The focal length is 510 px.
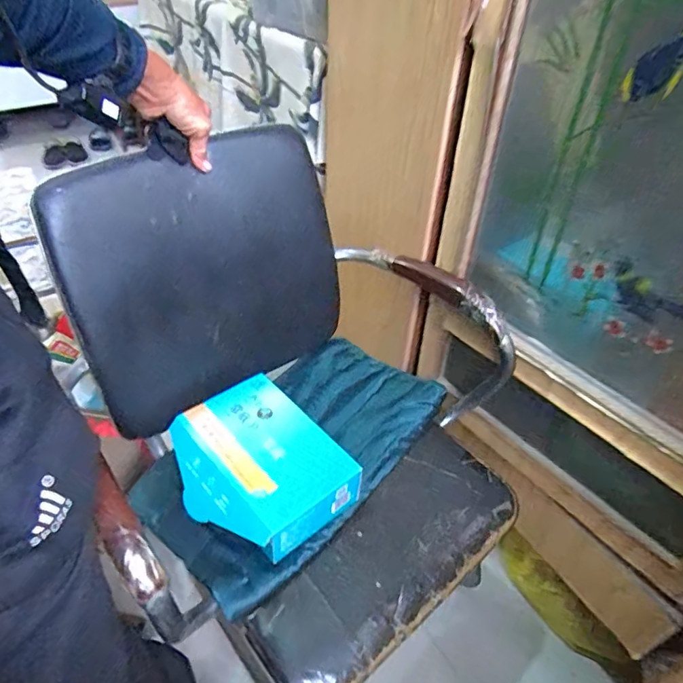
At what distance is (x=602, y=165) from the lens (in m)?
0.62

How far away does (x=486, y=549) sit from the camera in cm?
74.8

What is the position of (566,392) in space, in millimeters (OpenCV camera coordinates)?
(324, 73, 730)

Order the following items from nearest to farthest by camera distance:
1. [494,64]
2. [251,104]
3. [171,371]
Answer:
[494,64] → [171,371] → [251,104]

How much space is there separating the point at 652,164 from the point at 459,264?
0.32 metres

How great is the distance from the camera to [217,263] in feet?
2.56

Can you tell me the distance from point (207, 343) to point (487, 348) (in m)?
0.45

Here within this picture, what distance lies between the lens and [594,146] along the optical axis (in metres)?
0.61

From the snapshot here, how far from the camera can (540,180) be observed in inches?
27.50

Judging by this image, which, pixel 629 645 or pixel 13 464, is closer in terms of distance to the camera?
pixel 13 464

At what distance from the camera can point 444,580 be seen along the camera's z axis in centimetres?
70.7

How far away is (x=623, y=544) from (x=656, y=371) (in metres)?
0.30

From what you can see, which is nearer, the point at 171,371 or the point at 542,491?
the point at 171,371

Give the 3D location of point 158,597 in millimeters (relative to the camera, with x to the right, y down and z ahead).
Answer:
(-170, 237, 470)

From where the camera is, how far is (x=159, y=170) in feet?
2.24

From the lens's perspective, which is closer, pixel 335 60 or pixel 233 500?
pixel 233 500

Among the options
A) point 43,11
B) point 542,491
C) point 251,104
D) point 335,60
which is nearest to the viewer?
point 43,11

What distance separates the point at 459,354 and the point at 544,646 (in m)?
0.65

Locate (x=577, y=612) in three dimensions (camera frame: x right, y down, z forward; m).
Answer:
(0.441, 0.507, 0.947)

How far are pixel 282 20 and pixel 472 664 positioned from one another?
4.640ft

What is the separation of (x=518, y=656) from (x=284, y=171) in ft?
3.38

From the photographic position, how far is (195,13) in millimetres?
1479

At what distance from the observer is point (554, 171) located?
2.219 ft
